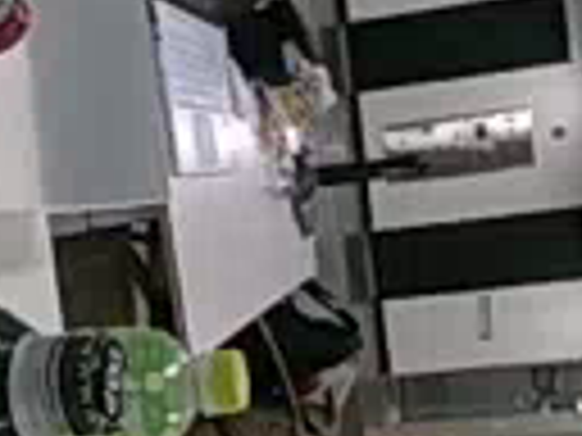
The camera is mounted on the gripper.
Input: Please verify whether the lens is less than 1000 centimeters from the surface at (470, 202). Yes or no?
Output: yes
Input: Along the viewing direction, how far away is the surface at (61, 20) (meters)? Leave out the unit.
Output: 0.632
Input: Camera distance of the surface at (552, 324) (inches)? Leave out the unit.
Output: 255.8
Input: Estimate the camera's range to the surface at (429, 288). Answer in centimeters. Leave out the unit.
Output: 652.9
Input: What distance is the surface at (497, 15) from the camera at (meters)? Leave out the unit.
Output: 6.490
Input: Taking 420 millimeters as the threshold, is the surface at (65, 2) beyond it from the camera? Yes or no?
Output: yes
